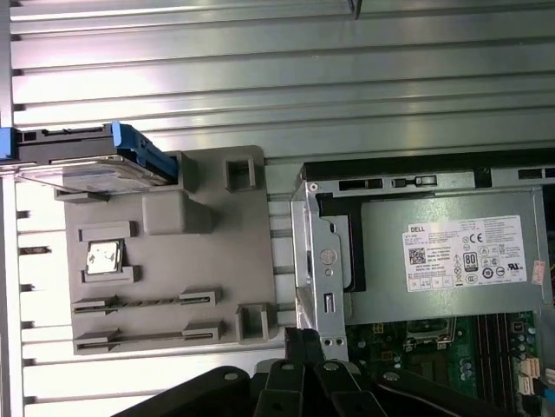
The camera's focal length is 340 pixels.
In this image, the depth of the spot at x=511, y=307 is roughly 0.216 metres.
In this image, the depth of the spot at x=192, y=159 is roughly 0.367 metres.
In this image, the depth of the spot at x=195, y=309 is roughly 0.362 metres.
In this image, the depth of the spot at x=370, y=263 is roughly 0.216 metres.
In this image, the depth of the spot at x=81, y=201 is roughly 0.351 metres.
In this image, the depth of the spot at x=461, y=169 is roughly 0.209 metres.
